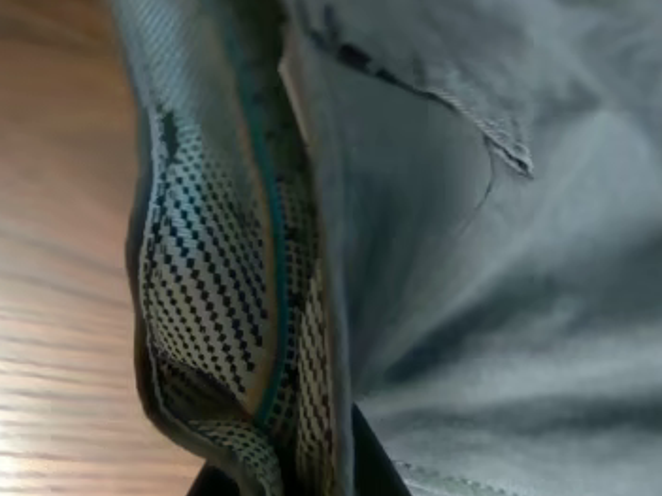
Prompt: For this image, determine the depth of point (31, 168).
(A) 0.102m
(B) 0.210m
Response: B

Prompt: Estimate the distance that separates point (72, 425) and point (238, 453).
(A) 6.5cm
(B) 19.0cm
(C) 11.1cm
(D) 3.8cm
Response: B

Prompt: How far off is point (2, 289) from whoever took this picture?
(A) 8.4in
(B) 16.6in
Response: A

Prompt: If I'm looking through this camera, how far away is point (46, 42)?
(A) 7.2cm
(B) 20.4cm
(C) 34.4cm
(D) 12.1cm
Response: B

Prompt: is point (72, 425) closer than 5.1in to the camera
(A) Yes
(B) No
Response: B

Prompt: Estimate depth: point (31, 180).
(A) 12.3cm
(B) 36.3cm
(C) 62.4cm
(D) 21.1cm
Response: D

